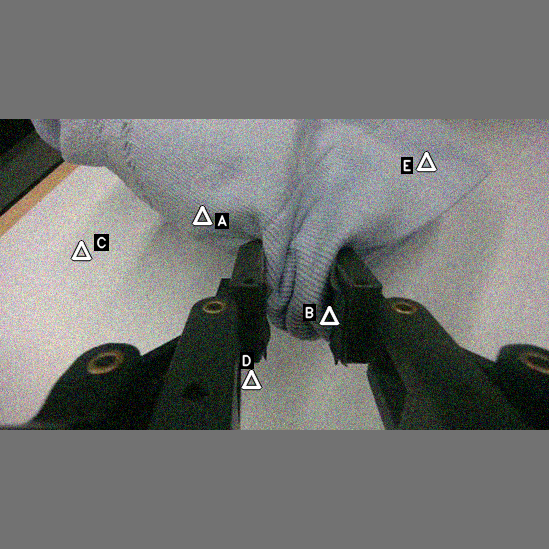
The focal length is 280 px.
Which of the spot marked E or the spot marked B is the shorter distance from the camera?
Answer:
The spot marked B
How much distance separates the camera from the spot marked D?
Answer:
155 mm
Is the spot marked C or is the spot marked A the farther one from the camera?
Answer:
The spot marked C
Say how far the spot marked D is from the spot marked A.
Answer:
94 mm
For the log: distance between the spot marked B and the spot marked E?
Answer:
90 mm
